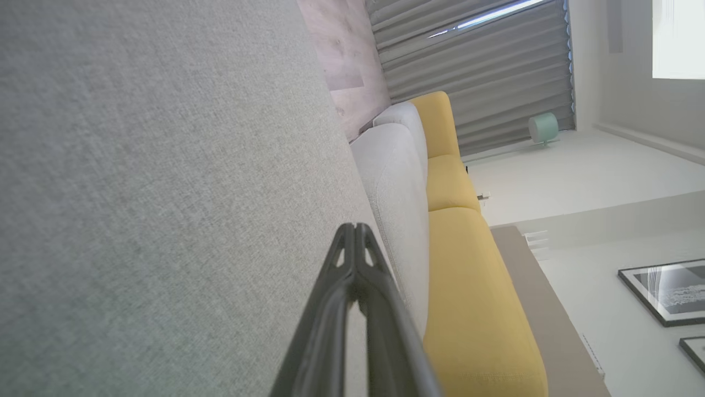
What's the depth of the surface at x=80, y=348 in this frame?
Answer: 9.2 centimeters
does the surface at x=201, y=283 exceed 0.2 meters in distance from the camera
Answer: nope
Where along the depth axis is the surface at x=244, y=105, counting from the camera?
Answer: 19.3 centimeters
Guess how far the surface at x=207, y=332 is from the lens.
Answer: 13.7 centimeters
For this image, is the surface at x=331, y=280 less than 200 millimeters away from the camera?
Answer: yep
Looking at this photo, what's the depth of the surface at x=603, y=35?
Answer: 256.2 centimeters
